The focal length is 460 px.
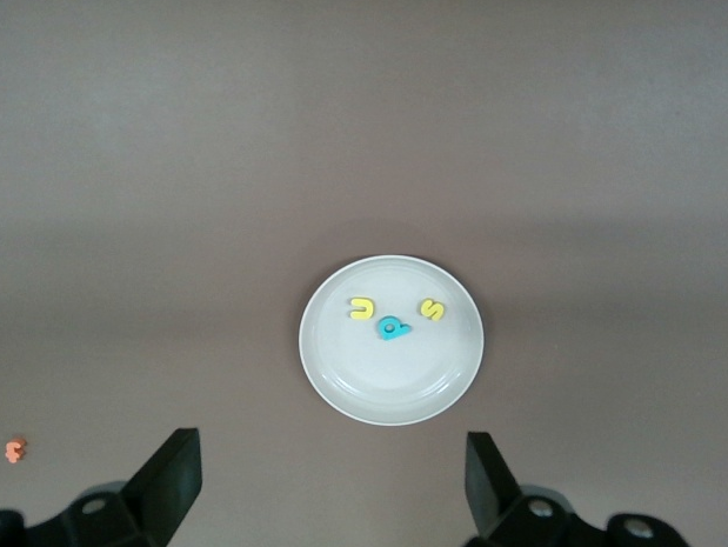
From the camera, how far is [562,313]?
49.6cm

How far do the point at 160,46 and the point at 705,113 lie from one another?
1.758 feet

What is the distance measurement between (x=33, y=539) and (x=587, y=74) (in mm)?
507

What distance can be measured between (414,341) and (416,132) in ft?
0.734

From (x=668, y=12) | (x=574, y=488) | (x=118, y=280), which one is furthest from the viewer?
(x=574, y=488)

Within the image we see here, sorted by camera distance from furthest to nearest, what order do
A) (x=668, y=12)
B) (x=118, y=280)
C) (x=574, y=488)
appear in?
(x=574, y=488) > (x=118, y=280) > (x=668, y=12)

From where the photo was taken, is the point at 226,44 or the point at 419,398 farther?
the point at 419,398

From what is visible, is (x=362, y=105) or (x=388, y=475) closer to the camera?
(x=362, y=105)

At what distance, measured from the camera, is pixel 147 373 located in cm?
53.5

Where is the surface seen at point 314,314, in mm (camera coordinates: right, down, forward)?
(-53, 45, 495)

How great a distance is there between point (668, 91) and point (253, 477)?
0.626m

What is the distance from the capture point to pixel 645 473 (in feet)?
1.779

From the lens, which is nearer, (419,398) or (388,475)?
(419,398)

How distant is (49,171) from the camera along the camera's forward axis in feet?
1.571

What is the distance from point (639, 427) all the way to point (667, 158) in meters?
0.307

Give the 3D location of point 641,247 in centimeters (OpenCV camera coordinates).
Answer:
(29.3, -2.7, 47.4)

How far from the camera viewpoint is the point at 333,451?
0.553 m

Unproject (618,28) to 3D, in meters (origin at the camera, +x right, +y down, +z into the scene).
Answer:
(0.239, -0.230, 0.423)

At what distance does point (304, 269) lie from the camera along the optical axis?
0.495m

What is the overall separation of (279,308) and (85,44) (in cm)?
32.6

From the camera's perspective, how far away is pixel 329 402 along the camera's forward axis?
1.674ft

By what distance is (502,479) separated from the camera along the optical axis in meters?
0.117

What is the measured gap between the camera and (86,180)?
0.480 m
